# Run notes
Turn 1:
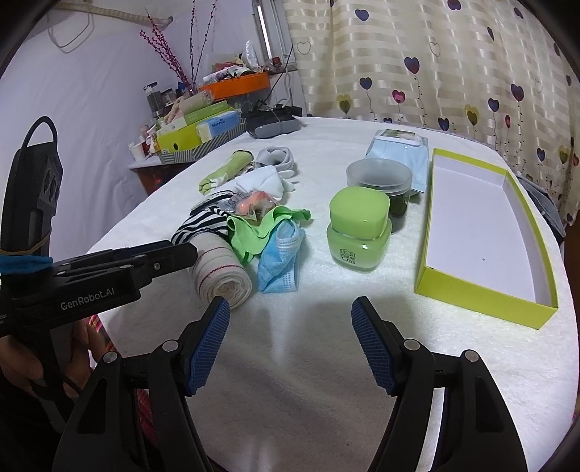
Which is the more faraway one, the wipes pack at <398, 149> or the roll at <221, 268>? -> the wipes pack
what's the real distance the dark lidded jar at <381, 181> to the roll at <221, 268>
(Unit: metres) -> 0.158 meters
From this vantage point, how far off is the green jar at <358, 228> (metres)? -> 0.161 meters
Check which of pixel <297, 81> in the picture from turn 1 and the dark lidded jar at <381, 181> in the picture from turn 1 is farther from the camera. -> pixel <297, 81> in the picture from turn 1
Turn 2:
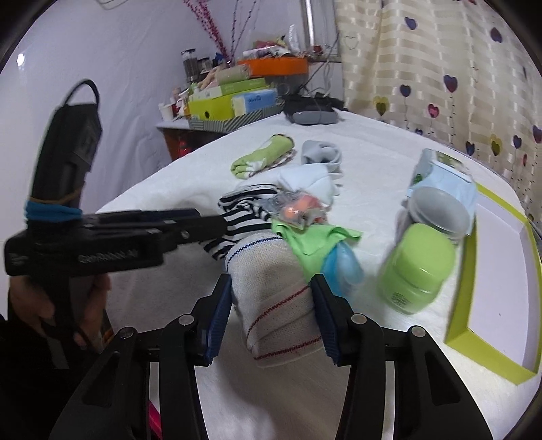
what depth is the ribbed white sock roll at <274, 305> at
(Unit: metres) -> 0.098 meters
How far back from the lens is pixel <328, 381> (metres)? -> 0.113 meters
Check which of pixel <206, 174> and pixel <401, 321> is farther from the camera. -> pixel <206, 174>
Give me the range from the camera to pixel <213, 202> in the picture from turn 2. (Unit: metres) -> 0.276 meters
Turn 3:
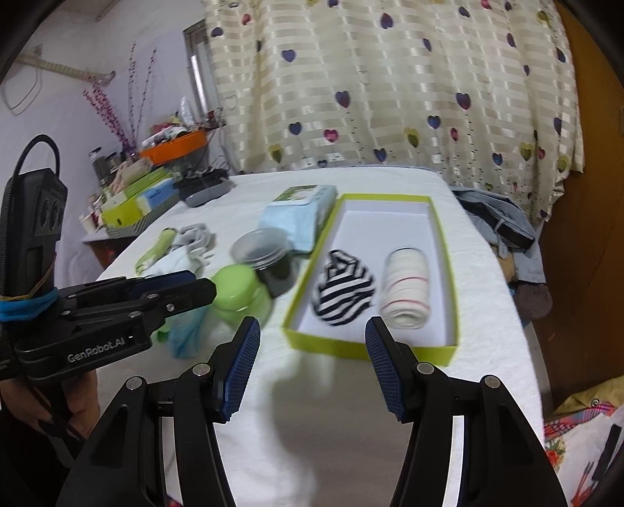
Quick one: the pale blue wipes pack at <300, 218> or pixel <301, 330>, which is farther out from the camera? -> the pale blue wipes pack at <300, 218>
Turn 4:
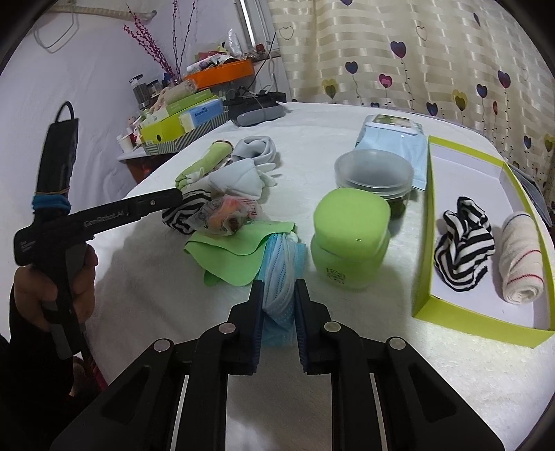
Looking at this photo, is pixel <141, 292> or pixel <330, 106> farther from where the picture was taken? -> pixel <330, 106>
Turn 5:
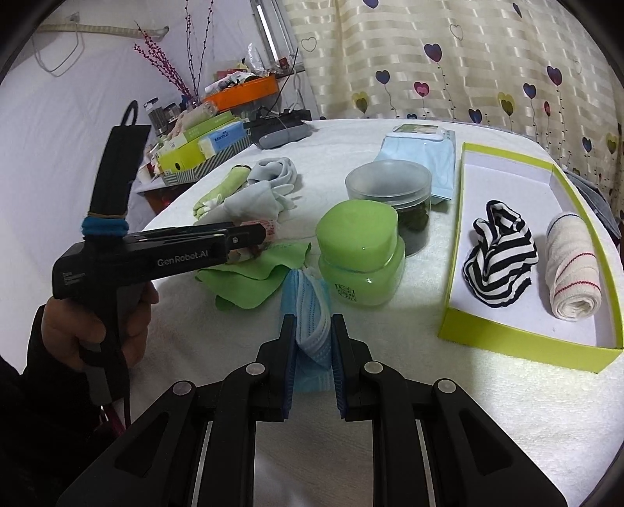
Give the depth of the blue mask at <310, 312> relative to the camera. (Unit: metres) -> 0.116 meters
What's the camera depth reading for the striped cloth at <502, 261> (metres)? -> 0.114 meters
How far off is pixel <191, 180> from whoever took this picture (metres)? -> 0.573 meters
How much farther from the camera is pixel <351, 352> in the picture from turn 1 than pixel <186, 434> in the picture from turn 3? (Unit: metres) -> 0.096 meters
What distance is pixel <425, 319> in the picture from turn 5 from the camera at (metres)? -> 0.143 meters
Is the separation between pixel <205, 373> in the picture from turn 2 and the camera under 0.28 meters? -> yes
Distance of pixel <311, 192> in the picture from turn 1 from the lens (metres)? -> 0.303 meters
